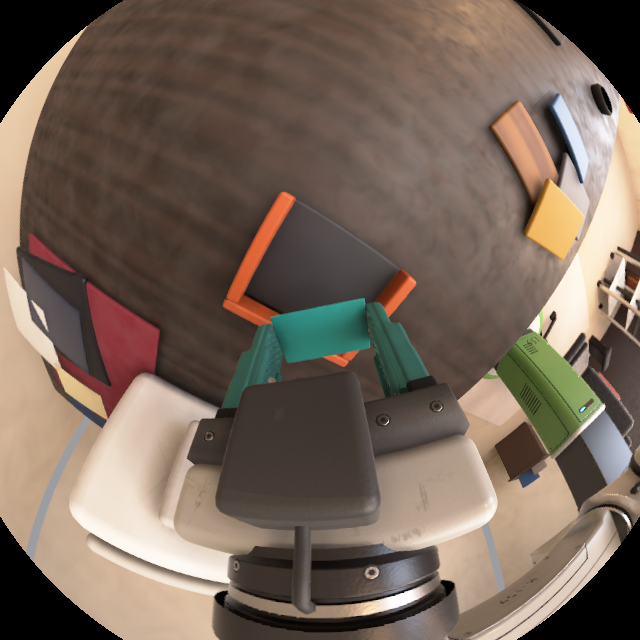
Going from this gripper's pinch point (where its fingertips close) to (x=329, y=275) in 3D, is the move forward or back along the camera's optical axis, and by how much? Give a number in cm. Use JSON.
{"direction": "forward", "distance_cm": 6.4}

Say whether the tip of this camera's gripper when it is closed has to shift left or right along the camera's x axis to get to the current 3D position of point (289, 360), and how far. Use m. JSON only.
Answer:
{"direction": "left", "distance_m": 0.025}

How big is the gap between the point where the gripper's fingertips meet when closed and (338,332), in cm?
1.2

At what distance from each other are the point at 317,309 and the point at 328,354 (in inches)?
1.53

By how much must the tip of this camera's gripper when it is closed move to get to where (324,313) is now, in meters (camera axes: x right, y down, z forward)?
(0.002, -0.011, -0.008)

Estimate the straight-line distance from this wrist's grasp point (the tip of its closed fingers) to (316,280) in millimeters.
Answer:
82

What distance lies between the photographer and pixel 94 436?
912 millimetres

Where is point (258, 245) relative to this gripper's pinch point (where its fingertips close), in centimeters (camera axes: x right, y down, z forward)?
(-5.3, -7.0, 2.1)

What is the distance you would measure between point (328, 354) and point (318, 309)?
0.039 meters

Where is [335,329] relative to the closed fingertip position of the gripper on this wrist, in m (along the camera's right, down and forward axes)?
(0.010, -0.001, -0.001)

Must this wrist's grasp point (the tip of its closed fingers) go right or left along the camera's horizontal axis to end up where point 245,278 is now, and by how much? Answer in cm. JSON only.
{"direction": "left", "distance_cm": 6.8}

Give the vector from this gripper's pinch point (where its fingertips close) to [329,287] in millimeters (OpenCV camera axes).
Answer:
(8, -40, 71)

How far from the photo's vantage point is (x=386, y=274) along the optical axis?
223 millimetres

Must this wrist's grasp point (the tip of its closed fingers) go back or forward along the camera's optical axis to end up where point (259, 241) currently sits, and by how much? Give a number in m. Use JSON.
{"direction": "forward", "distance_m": 0.020}

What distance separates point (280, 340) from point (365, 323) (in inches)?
2.42

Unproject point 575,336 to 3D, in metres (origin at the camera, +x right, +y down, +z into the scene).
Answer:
(2.764, 0.178, 1.302)

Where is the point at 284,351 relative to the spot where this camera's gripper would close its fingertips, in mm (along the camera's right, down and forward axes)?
(-28, 16, 8)

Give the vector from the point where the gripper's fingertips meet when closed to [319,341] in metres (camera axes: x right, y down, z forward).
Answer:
(-0.002, 0.008, 0.004)

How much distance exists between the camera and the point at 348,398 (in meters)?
0.047

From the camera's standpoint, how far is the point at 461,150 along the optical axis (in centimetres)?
15.7
